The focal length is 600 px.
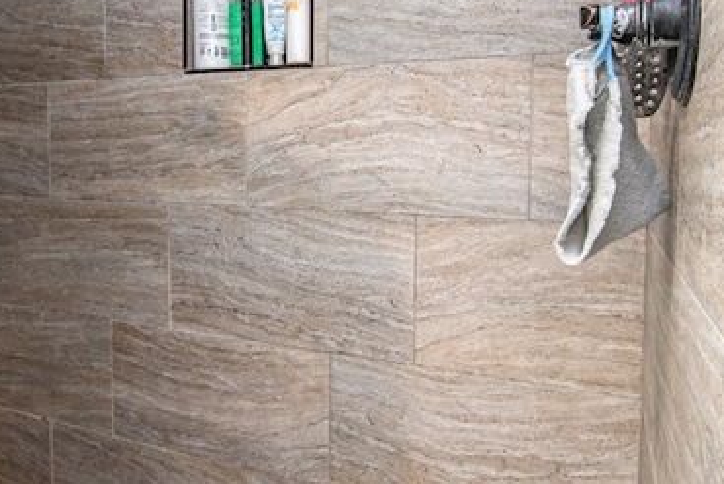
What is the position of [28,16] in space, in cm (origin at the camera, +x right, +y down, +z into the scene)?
(-92, -62, 154)

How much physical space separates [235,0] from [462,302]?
881 mm

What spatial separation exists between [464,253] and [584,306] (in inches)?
9.6

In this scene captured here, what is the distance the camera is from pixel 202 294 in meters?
1.47

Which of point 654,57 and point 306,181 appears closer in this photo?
point 654,57

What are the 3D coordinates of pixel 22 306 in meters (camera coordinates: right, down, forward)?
(-0.96, 0.18, 1.67)

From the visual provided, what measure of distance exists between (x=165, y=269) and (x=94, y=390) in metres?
0.42

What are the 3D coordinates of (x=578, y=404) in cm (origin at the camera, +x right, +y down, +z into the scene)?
(41, 31, 121)

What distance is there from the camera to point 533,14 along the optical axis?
3.75 feet

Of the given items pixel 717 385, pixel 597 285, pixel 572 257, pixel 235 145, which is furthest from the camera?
pixel 235 145

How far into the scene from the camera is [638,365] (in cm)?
117

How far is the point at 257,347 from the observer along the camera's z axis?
1.44 meters

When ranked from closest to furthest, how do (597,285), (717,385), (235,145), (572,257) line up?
(717,385) → (572,257) → (597,285) → (235,145)

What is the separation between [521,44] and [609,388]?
68 cm

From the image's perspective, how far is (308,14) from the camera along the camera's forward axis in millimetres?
1295

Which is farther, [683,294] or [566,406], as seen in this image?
[566,406]

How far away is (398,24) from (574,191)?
0.70 meters

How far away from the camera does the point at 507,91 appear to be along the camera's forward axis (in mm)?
1177

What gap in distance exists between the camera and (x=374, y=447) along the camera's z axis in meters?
1.37

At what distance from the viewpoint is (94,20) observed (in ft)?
4.85

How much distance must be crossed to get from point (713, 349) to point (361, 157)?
838 millimetres

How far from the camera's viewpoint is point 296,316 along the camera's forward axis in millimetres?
1399

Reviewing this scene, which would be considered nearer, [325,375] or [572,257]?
[572,257]
